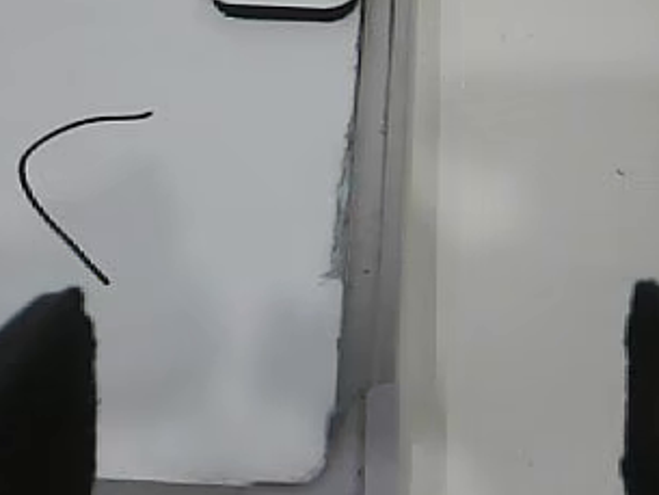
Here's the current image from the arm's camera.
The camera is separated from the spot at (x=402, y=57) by 38.5 cm.
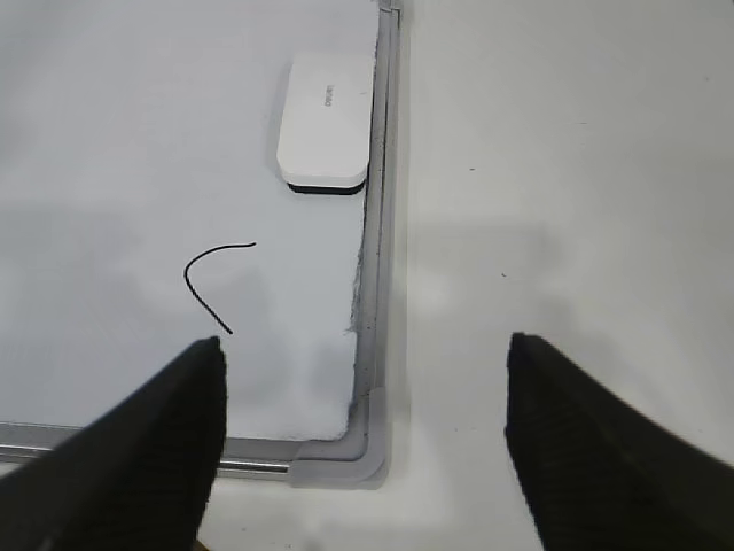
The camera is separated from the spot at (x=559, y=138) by 44.9 cm.
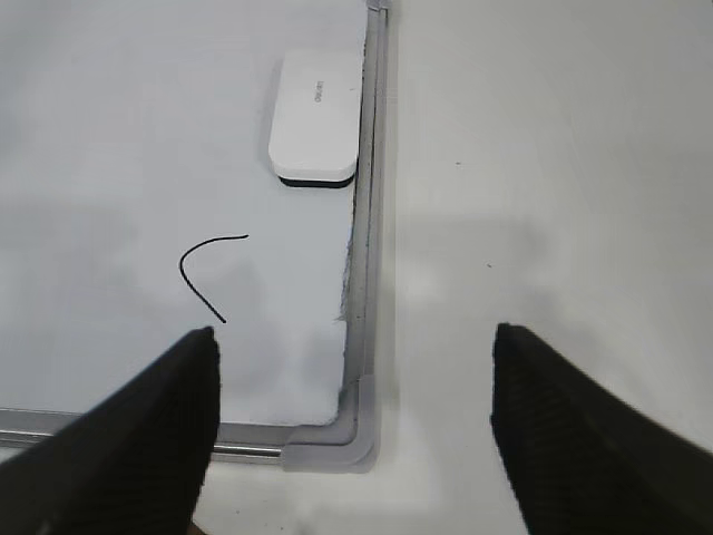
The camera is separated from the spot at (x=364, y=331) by 33.0 cm.
